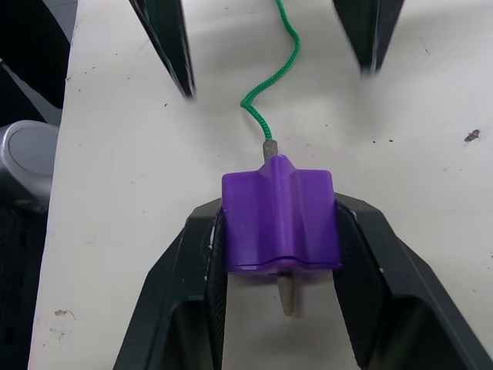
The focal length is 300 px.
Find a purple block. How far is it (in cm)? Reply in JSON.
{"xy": [278, 206], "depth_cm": 7.5}
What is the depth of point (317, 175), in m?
0.087
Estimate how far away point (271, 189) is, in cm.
7.8
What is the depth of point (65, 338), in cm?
9.5
